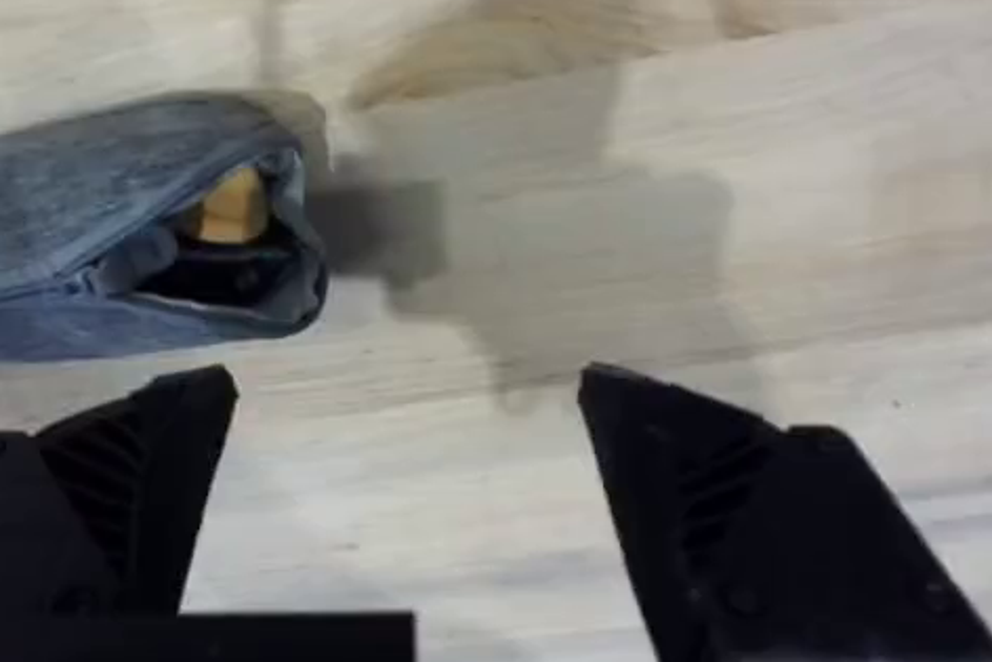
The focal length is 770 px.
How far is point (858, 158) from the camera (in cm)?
31.6
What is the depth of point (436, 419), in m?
0.37
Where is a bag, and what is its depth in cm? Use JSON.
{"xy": [26, 249], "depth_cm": 26.8}
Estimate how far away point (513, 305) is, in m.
0.35
